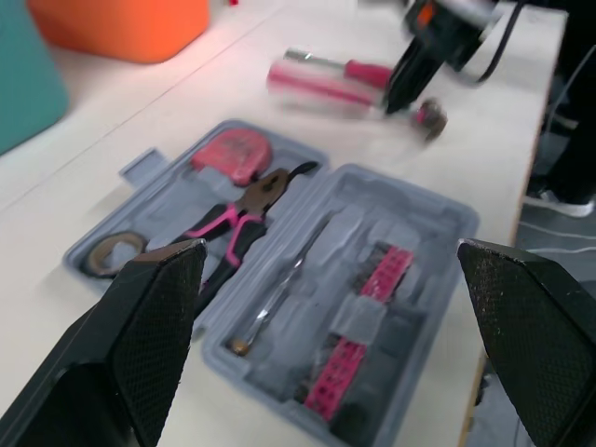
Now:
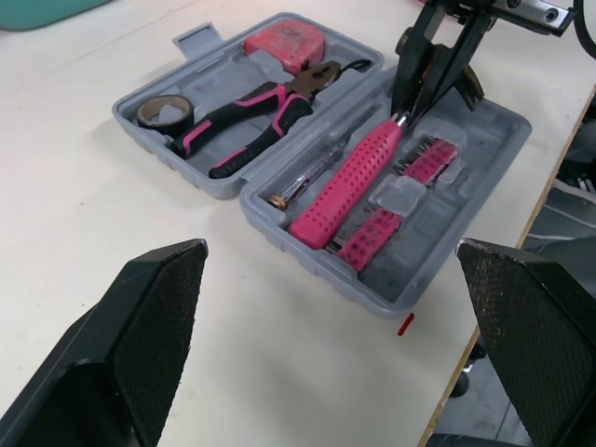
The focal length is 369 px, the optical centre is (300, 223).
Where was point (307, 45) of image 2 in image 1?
[253, 154]
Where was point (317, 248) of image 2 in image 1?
[284, 399]
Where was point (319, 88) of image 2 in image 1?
[270, 202]
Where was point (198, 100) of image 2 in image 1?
[151, 232]
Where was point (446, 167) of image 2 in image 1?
[403, 277]
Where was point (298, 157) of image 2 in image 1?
[256, 291]
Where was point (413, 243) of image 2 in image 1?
[382, 368]
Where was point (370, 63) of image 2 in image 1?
[316, 165]
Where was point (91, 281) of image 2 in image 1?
out of view
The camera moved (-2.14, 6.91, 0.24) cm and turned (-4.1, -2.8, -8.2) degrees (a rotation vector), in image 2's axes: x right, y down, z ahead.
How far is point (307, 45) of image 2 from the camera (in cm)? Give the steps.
Same point in image 1: (253, 154)
Lens distortion: small
With the camera's turn undone = (253, 154) rotated by (4.1, 2.8, 8.2) degrees = (283, 122)
Disparity in y = 122 − 45 = 77 px
Pixels from centre = 122 − 223 = -101 px
Depth = (focal length × move down − pixels from centre × move ahead) / disparity = (369 × 6.91 − (-101) × 0.24) / 77 = (2549.79 − (-24.24)) / 77 = 2574.03 / 77 = 33.4 cm
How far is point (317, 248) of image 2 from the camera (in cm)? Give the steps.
Same point in image 1: (284, 399)
Lens distortion: small
With the camera's turn undone = (284, 399) rotated by (4.1, 2.8, 8.2) degrees = (280, 365)
Disparity in y = 365 − 248 = 117 px
Pixels from centre = 365 − 223 = 142 px
Depth = (focal length × move down − pixels from centre × move ahead) / disparity = (369 × 6.91 − 142 × 0.24) / 117 = (2549.79 − 34.08) / 117 = 2515.71 / 117 = 21.5 cm
